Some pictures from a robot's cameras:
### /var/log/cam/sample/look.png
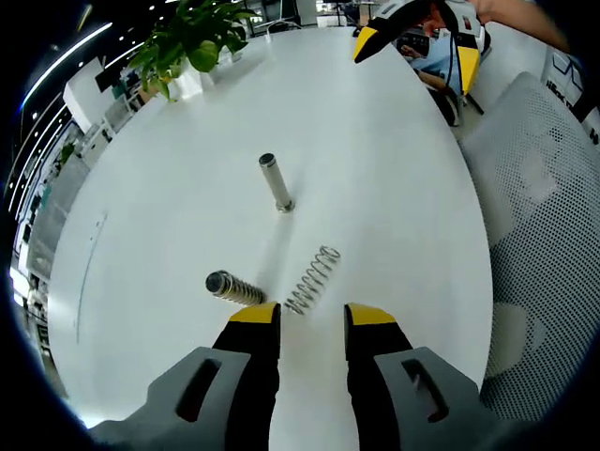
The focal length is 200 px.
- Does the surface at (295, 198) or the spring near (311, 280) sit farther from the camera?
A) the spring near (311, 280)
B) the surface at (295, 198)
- B
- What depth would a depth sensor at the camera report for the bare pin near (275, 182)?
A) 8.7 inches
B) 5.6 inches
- B
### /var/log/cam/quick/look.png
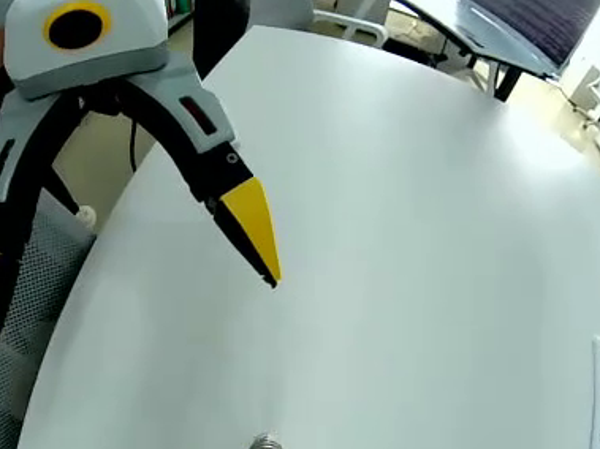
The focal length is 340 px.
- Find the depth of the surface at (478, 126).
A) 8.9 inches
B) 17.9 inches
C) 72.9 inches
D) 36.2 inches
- B
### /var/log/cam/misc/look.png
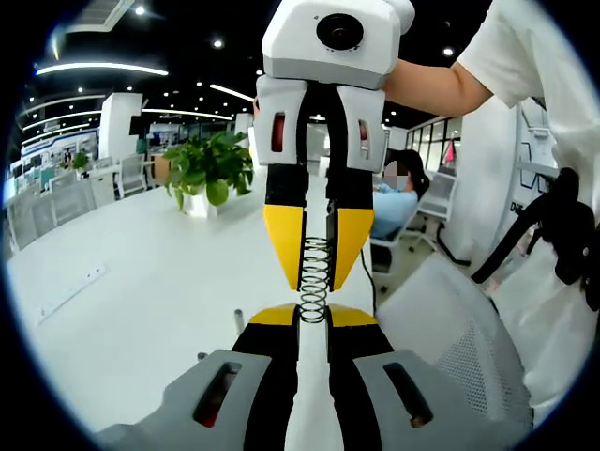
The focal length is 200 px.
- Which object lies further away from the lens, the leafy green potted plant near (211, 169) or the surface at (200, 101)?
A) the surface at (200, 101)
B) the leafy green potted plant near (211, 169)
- A
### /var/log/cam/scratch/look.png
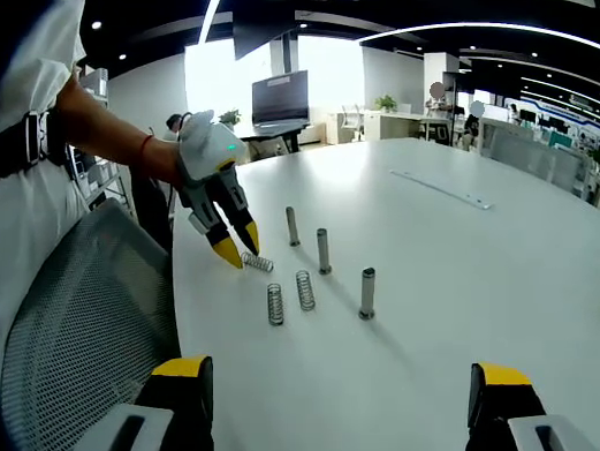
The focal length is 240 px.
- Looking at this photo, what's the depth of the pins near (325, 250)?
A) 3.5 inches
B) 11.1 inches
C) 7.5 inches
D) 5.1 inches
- B
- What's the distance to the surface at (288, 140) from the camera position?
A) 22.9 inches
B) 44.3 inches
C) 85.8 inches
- B
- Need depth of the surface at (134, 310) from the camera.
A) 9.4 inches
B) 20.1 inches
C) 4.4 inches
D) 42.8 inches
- A
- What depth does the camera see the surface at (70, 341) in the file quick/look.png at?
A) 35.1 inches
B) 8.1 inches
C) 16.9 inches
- B
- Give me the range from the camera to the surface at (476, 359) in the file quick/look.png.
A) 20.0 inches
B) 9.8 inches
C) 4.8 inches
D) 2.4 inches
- B
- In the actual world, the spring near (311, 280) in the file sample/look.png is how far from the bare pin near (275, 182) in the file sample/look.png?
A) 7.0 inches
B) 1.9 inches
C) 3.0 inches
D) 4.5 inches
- C
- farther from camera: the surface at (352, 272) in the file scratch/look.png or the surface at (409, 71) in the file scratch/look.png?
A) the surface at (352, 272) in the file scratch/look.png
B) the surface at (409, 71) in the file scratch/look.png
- B
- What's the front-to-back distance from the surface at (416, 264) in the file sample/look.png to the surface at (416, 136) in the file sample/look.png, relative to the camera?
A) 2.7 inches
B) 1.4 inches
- A
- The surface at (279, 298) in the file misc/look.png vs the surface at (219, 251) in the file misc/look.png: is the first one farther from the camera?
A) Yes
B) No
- B
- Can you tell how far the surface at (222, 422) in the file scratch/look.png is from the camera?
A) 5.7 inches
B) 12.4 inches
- A
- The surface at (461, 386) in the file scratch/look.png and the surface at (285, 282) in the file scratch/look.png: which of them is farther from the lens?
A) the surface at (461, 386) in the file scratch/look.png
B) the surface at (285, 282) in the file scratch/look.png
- B
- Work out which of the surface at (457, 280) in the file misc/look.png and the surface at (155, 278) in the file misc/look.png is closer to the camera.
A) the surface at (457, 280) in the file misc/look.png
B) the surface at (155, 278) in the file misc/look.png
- A
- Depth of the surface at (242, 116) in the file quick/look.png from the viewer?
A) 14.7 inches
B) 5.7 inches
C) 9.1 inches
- A
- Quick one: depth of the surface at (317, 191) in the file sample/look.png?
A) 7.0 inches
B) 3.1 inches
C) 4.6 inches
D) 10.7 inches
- A
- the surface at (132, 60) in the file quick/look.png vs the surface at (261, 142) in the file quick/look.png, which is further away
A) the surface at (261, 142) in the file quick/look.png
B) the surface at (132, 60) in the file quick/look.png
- A
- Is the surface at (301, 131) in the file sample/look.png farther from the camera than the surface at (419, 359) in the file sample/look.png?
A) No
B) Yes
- B
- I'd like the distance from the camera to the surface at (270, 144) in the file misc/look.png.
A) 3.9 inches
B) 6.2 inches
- A
